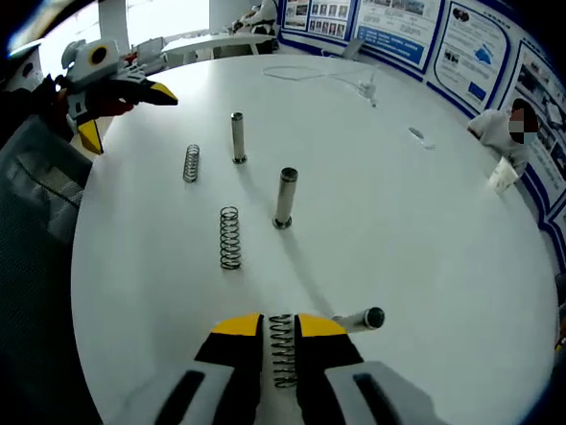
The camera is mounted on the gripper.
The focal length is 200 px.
**Which object, the surface at (213,234) or the surface at (409,76), has more distance to the camera?**
surface at (409,76)

**How far is the surface at (197,267) from me, looking through this camera, in mm? Number only.**
144

**Are the camera and the surface at (318,193) separated by more than 300mm? Reply YES or NO.**
NO

